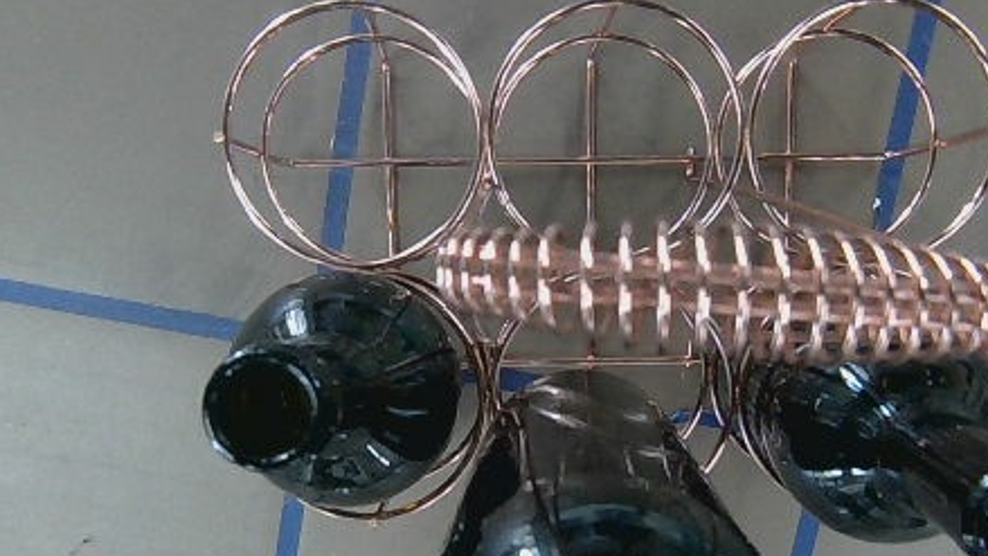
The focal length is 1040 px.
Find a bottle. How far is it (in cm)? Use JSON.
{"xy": [331, 397], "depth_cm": 22.3}
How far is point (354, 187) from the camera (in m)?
0.456
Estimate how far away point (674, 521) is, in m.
0.190
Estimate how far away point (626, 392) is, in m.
0.296
